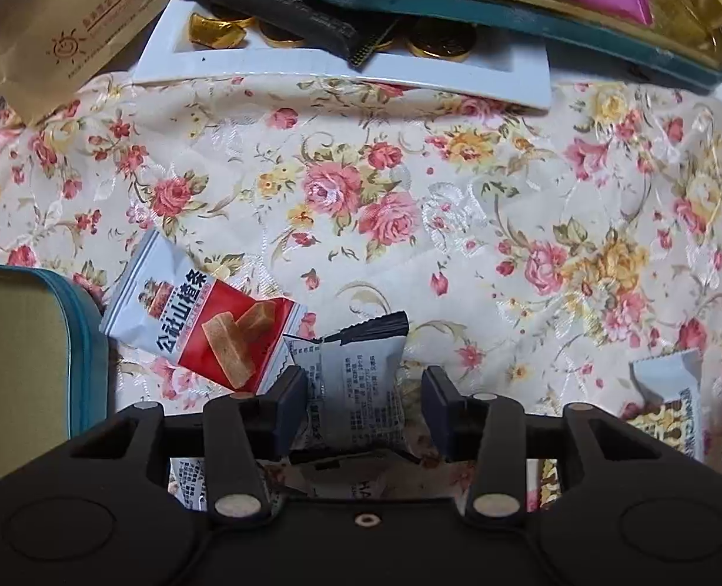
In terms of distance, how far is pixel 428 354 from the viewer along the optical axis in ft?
0.598

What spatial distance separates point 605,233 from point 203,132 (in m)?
0.206

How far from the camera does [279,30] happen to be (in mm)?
206

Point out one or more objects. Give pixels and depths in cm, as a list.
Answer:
- white plate (423, 70): 19.1 cm

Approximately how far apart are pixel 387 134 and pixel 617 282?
0.134m

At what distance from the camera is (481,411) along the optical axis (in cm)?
10.2

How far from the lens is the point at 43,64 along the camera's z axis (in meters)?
0.178

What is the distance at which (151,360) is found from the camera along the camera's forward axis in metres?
0.183

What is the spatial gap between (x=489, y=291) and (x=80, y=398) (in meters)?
0.182

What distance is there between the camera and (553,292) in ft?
0.607

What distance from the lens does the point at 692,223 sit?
0.618ft

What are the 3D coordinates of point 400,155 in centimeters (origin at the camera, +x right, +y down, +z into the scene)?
(1.9, -6.5, 20.0)

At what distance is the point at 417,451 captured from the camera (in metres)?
0.174

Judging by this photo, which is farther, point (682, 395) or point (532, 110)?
point (532, 110)

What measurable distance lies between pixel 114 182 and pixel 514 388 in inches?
8.70

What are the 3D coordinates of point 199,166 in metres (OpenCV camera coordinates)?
(-0.080, -0.062, 0.200)

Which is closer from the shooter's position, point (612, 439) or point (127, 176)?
point (612, 439)

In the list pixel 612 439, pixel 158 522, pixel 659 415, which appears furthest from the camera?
pixel 659 415
